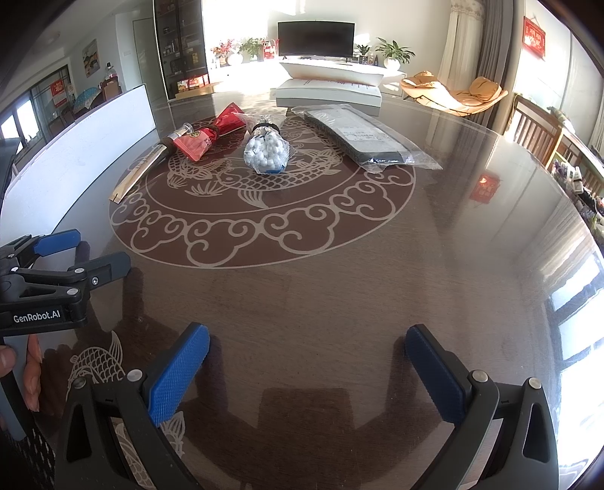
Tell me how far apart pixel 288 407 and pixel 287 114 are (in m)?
0.364

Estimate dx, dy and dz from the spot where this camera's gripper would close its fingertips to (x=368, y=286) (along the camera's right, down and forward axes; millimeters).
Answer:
(36, -20, 5)

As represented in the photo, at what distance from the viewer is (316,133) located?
261 millimetres

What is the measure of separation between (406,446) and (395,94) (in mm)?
2952

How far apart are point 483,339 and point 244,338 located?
144 mm

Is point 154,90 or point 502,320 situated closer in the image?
point 502,320

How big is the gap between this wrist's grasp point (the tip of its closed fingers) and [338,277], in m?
0.033

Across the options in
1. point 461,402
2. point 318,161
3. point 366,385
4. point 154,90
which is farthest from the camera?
point 154,90

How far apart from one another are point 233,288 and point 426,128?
1.262ft

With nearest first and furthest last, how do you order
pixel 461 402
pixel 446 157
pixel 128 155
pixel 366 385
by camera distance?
pixel 461 402, pixel 366 385, pixel 446 157, pixel 128 155

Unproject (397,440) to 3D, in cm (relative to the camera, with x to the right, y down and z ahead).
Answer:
(4.4, 8.9, 8.1)

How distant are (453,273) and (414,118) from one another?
1.144 ft

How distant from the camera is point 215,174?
0.675ft

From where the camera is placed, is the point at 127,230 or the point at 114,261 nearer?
the point at 114,261

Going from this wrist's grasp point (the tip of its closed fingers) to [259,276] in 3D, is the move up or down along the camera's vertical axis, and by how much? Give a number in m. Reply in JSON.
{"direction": "up", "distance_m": 0.026}

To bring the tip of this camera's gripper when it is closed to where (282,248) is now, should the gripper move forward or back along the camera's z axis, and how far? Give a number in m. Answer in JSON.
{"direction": "forward", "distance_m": 0.021}

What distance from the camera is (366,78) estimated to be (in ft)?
1.219

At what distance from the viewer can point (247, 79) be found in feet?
7.123

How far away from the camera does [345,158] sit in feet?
0.729

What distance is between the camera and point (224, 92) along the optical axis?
0.467 meters

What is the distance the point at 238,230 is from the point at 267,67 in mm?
2956

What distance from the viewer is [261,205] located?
0.574 feet

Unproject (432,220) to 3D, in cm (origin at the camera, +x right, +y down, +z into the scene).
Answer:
(10.4, -3.1, 17.0)

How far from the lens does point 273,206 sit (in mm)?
174

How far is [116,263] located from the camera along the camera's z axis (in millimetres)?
121

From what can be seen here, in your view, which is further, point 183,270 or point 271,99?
point 271,99

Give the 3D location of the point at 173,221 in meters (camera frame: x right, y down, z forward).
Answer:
(-0.109, -0.031, 0.167)
